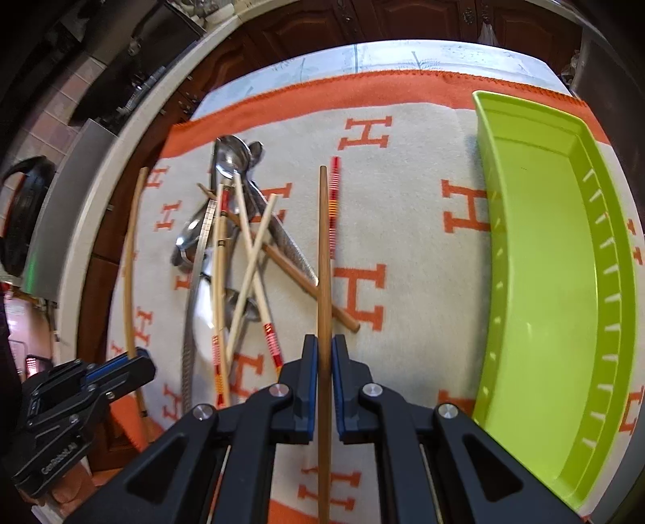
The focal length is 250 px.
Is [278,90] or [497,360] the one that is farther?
[278,90]

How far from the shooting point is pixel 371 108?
19.9 centimetres

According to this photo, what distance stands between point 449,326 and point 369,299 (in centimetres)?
5.5

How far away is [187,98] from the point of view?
0.40 meters

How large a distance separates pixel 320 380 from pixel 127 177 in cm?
48.9

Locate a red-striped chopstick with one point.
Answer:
(334, 210)

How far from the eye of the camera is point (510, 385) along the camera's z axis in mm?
110

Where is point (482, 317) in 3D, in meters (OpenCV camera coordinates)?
(0.100, 0.025, 0.130)

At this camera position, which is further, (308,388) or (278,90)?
(278,90)

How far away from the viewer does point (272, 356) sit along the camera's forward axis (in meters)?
0.16

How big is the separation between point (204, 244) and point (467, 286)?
222 millimetres

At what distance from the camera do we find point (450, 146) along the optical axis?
16.2cm

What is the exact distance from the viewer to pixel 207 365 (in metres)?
0.19

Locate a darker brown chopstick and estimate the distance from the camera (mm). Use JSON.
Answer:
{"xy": [323, 258], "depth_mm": 139}

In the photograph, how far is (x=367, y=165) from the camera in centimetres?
18.4

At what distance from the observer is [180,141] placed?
321 mm

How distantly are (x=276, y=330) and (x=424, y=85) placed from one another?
0.28 meters

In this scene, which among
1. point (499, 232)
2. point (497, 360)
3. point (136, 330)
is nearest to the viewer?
point (497, 360)

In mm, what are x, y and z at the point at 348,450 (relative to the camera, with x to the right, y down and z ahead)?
(17, 116, 136)

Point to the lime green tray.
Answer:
(556, 262)
